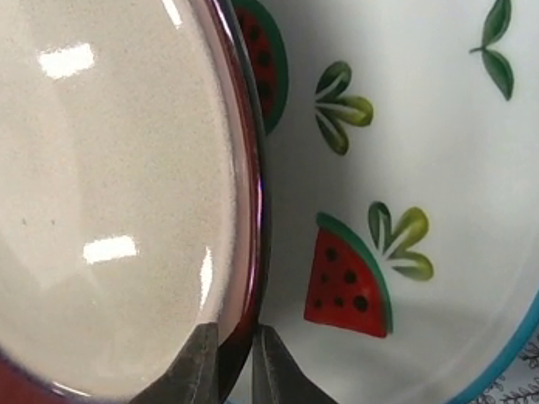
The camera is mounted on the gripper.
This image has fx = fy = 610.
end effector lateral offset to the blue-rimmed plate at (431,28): right by 39 mm
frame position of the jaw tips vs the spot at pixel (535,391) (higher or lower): higher
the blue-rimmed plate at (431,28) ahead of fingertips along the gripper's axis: 32 mm
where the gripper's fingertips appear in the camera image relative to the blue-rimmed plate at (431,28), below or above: below
